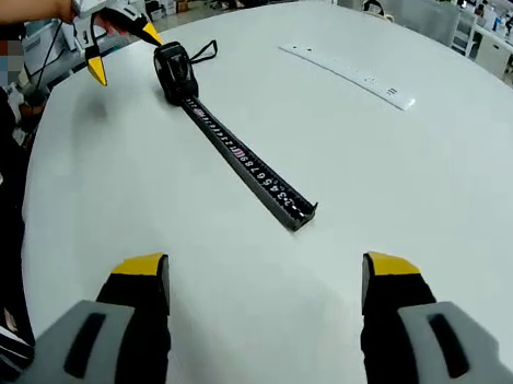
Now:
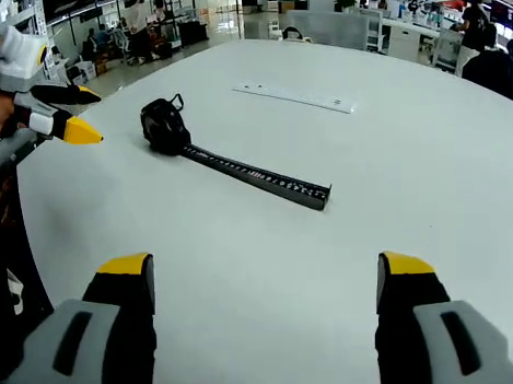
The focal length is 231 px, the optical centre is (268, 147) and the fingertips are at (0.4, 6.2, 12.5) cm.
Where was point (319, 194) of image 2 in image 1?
[298, 210]
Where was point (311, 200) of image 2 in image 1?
[283, 215]
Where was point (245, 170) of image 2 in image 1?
[231, 143]
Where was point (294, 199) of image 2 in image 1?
[266, 204]
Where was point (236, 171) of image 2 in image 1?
[221, 141]
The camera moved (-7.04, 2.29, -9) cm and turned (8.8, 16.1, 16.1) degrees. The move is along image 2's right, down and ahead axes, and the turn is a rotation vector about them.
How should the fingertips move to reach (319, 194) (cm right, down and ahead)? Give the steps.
Same point in image 1: (298, 210)
Lens distortion: small
With the camera's turn undone = (298, 210) rotated by (-8.8, -16.1, -16.1) degrees = (256, 247)
Parallax in x = 256 - 319 = -63 px
Pixels from centre = 256 - 268 = -12 px
Depth = (focal length * move right - pixels from centre * move ahead) / parallax = (231 * (-7.04) - (-12) * (-9)) / (-63) = (-1626.24 - 108) / (-63) = -1734.24 / (-63) = 27.5 cm
Right of the camera ≈ 6.4 cm
Down from the camera ≈ 5.8 cm
From the fingertips = (right, down, depth) - fingertips = (6.4, 5.8, 27.5) - (0.4, 6.2, 12.5) = (6.0, -0.4, 15.0) cm
Between the fingers? no
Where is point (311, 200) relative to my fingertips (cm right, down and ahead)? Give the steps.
Same point in image 1: (283, 215)
Lens distortion: small
With the camera's turn undone = (283, 215) rotated by (-8.8, -16.1, -16.1) degrees = (242, 258)
Parallax in x = 242 - 311 = -69 px
Pixels from centre = 242 - 268 = -26 px
Depth = (focal length * move right - pixels from centre * move ahead) / parallax = (231 * (-7.04) - (-26) * (-9)) / (-69) = (-1626.24 - 234) / (-69) = -1860.24 / (-69) = 27.0 cm
Right of the camera ≈ 5.2 cm
Down from the camera ≈ 6.4 cm
From the fingertips = (right, down, depth) - fingertips = (5.2, 6.4, 27.0) - (0.4, 6.2, 12.5) = (4.8, 0.2, 14.5) cm
Between the fingers? no
